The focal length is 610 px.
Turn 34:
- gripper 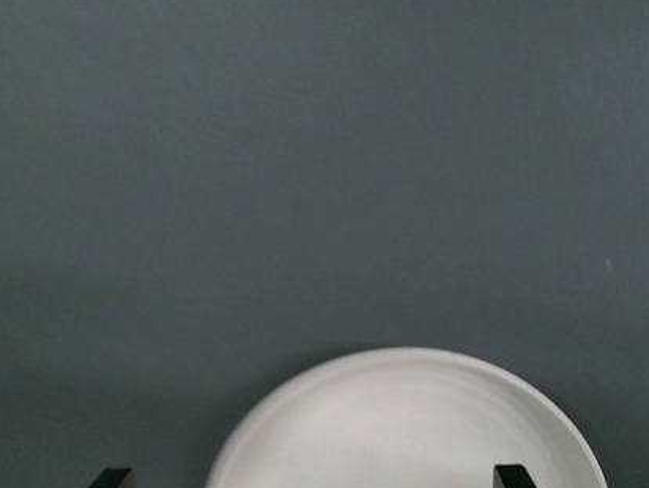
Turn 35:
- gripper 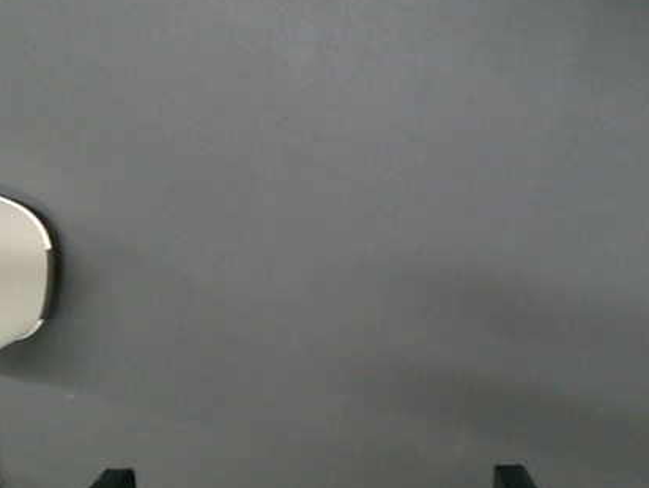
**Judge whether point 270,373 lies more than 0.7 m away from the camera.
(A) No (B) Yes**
A

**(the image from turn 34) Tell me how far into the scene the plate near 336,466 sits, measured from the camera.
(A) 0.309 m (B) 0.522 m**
A

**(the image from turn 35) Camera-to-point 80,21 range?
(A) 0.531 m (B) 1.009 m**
A

